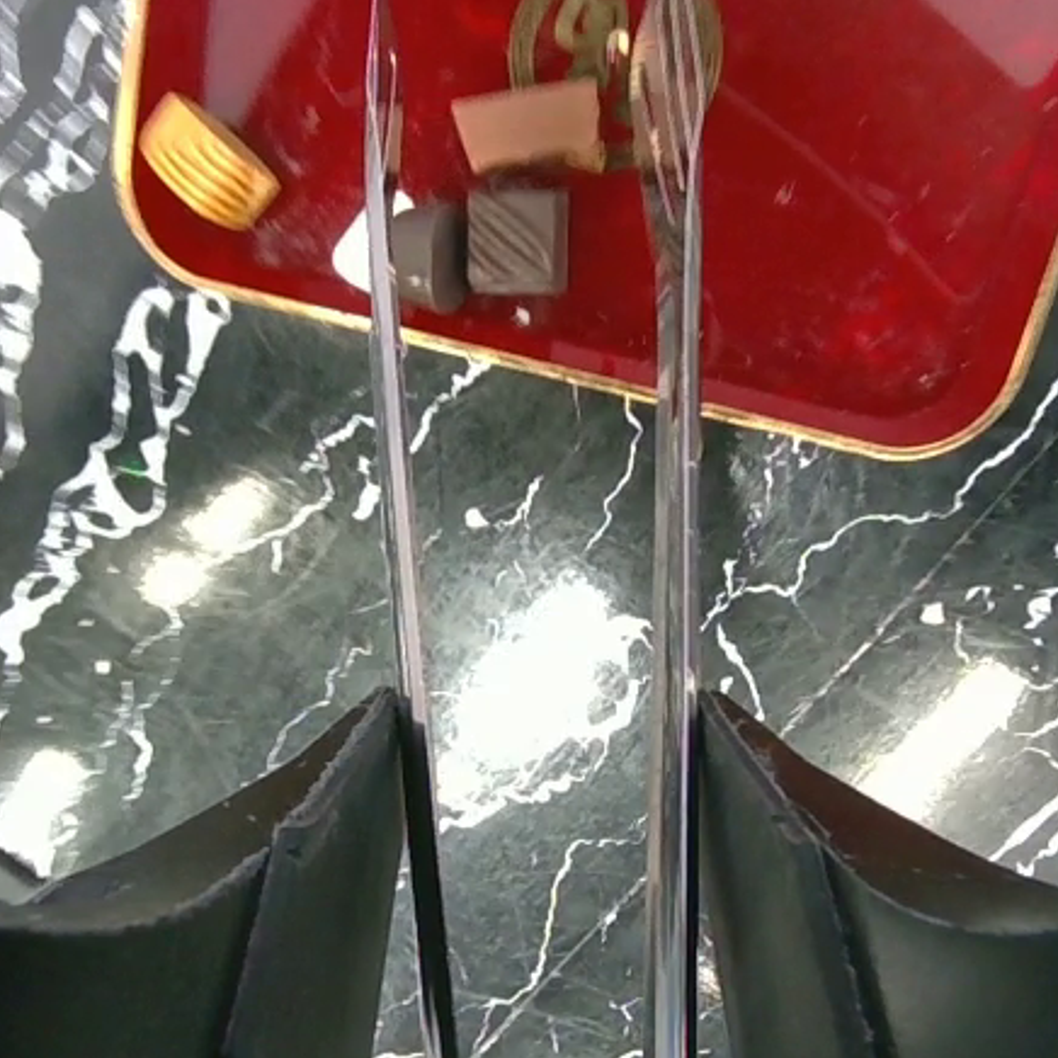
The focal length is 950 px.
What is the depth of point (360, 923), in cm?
11.3
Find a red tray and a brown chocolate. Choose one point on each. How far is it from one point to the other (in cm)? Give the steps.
Red tray: pixel (906, 141), depth ≈ 24.3 cm
Brown chocolate: pixel (518, 226), depth ≈ 24.2 cm
Difference in the image plane ≈ 10.3 cm
Depth difference = 24.3 - 24.2 = 0.1 cm
Straight-line distance = √(difference in the image plane² + depth difference²) = √(10.3² + 0.1²) = 10.3 cm
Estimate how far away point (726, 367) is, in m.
0.260
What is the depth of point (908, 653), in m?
0.279
